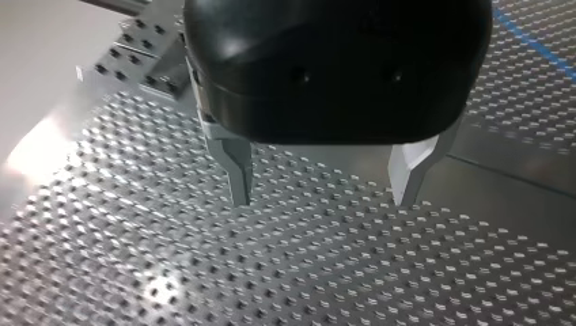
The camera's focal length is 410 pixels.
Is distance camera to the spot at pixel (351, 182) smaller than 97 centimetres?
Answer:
Yes
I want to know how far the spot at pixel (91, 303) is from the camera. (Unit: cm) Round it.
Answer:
Approx. 38 centimetres
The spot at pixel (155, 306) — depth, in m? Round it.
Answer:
Approx. 0.38 metres
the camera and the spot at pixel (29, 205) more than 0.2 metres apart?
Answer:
Yes
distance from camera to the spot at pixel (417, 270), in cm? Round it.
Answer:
Approx. 40 centimetres
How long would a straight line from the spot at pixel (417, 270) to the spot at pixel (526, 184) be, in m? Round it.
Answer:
Approx. 0.16 metres
